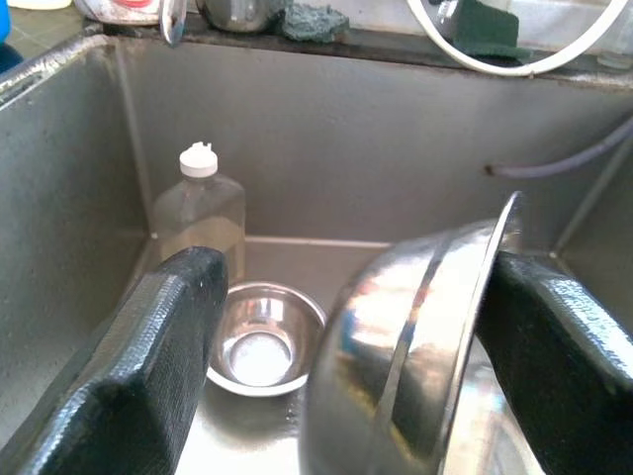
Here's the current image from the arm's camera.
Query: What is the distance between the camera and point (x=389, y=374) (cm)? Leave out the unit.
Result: 7.4
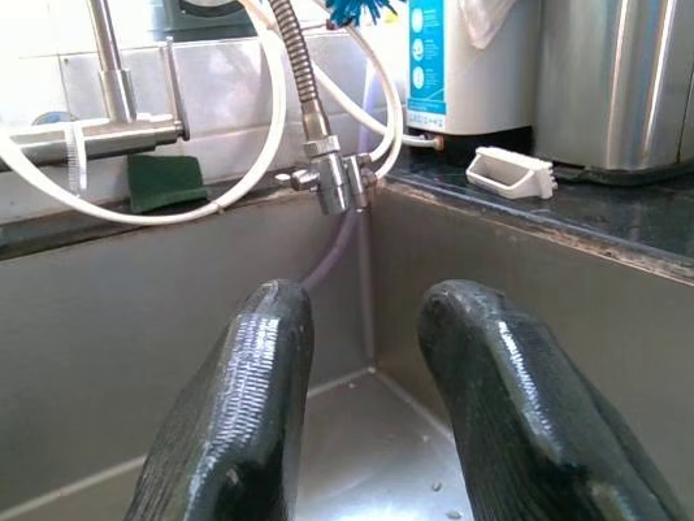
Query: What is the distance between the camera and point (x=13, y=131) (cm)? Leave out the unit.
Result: 35.3
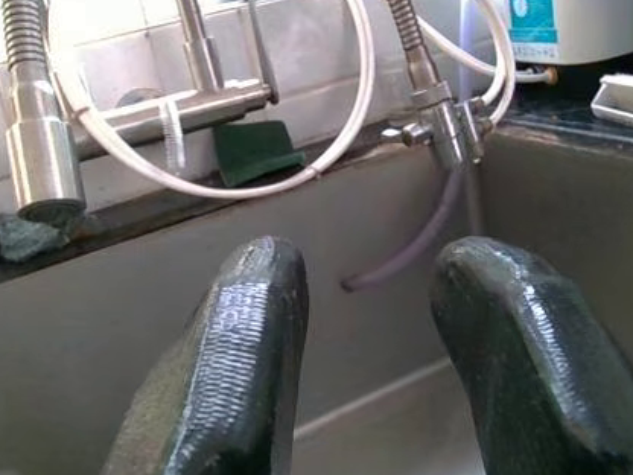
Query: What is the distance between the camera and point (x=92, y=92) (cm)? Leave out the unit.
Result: 44.7
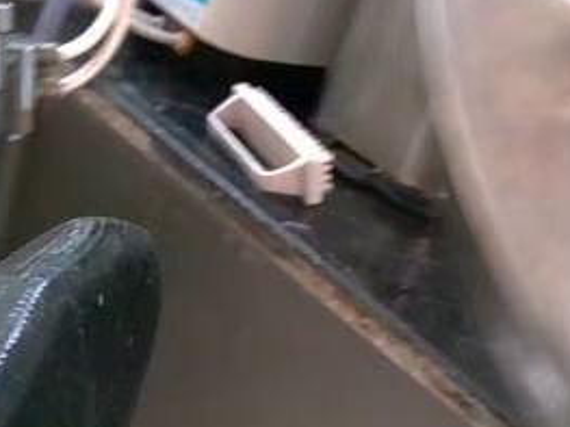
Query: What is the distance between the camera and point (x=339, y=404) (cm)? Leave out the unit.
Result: 34.5
